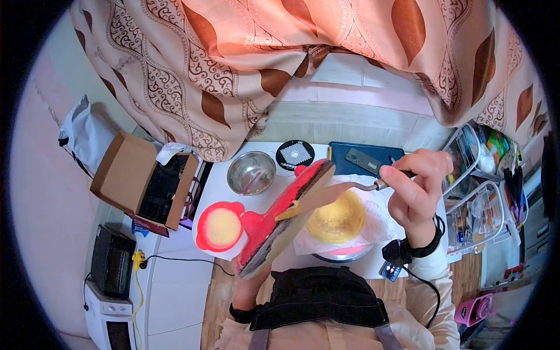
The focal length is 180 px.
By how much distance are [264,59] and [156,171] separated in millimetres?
763

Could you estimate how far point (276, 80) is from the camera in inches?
20.54

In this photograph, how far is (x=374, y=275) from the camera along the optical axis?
21.08 inches

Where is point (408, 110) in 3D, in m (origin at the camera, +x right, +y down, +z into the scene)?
(0.509, -0.267, 0.568)

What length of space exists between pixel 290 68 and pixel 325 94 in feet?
0.629

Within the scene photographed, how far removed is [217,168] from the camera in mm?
879

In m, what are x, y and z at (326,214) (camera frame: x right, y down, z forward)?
(0.125, 0.112, 0.514)

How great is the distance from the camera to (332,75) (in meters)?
0.518

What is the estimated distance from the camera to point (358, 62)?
45.3 cm

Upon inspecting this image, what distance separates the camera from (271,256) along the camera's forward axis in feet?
0.459

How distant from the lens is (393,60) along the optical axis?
0.344 meters

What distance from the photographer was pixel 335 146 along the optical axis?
2.716 feet

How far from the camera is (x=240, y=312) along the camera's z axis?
295mm

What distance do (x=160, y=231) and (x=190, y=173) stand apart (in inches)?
13.80

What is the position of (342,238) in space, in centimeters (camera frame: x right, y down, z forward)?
(17.1, 18.4, 48.6)

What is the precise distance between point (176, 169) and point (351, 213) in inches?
31.43

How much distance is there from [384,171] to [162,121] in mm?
832
